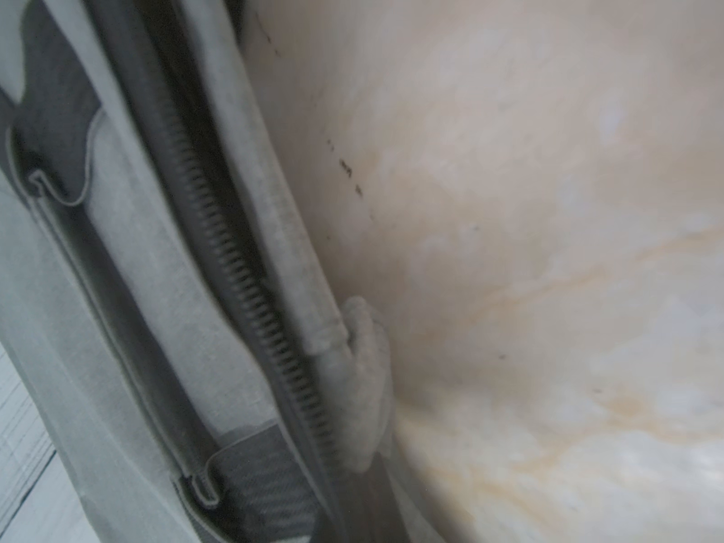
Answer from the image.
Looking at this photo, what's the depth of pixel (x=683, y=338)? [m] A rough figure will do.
I'd say 0.06 metres.
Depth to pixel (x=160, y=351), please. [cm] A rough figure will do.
Looks like 10 centimetres.
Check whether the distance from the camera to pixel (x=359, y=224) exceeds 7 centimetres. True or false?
true
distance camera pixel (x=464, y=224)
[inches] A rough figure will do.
Looks like 3 inches.
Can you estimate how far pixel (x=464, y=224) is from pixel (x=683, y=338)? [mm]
That's roughly 46 millimetres.
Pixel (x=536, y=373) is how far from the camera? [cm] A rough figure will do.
8 centimetres, roughly.
